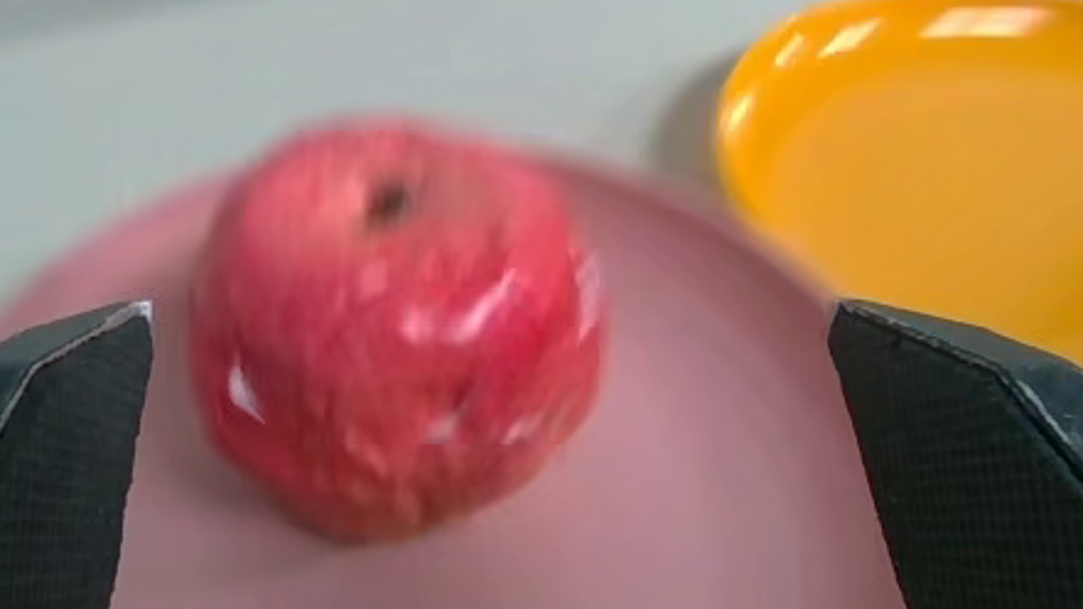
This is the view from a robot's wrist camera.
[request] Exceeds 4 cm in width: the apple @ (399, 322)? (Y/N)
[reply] Y
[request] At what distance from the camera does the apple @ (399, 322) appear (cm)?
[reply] 16.5
